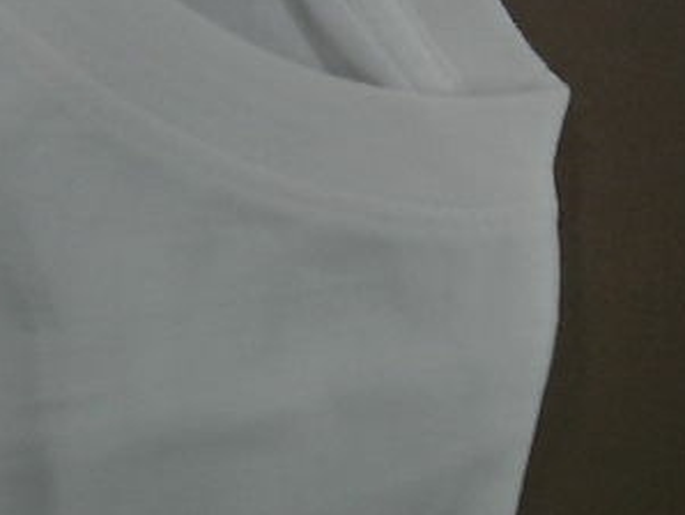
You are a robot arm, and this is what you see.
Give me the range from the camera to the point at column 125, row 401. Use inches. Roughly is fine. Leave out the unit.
7
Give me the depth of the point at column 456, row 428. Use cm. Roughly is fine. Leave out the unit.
19
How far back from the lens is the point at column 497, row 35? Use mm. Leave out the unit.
205
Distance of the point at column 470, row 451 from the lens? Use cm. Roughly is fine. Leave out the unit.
19
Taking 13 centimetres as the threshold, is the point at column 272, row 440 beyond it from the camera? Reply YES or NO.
YES
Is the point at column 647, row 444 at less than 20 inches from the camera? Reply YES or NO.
YES
